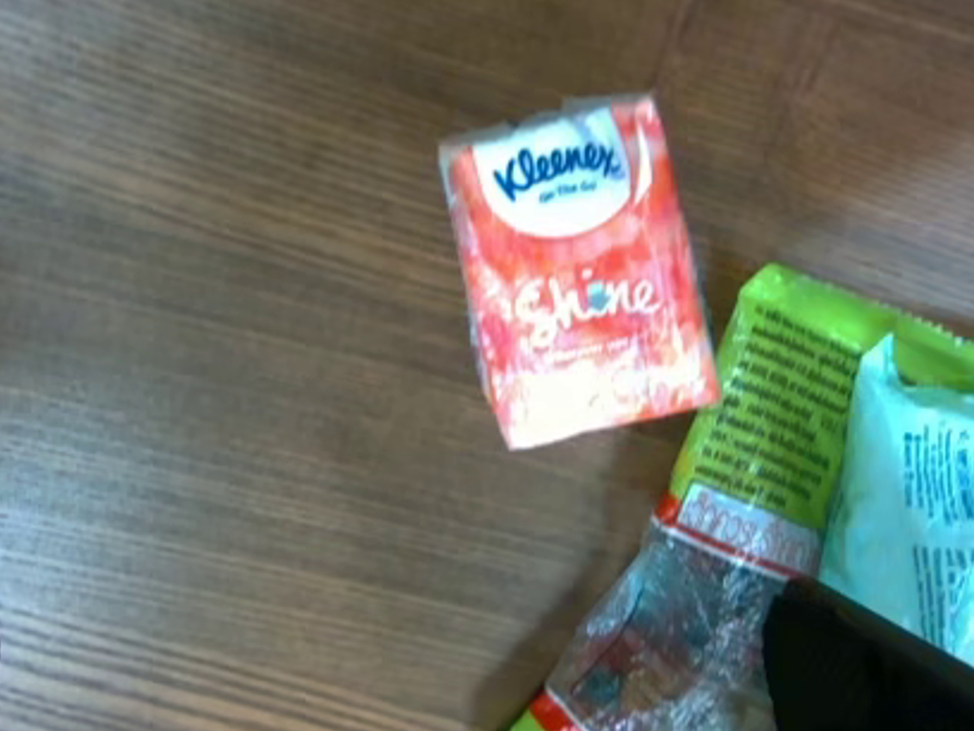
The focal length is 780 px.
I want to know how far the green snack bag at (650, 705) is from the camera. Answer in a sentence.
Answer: That's 21.5cm.
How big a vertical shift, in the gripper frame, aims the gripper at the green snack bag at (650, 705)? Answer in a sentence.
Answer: Offset is 11.2cm down.
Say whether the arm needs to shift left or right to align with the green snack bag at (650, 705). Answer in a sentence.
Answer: The answer is right.
